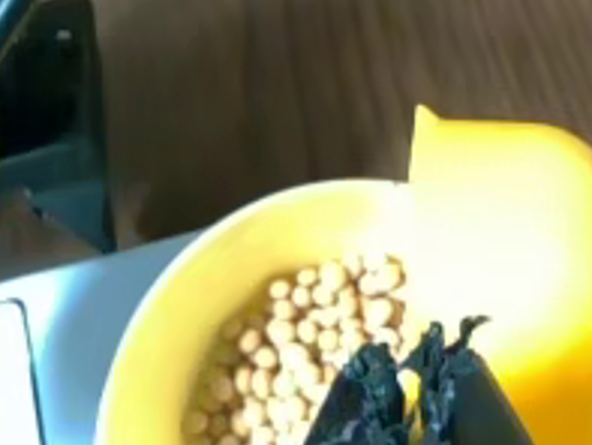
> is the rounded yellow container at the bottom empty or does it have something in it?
it has something in it
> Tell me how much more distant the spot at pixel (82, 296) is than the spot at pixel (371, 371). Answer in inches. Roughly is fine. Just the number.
9
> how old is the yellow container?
can't tell its age from a photo.
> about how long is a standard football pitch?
a standard football pitch is usually around 105 metres long.
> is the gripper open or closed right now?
mostly closed
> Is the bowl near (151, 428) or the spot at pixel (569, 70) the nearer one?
bowl near (151, 428)
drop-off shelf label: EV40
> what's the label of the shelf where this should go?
EV40
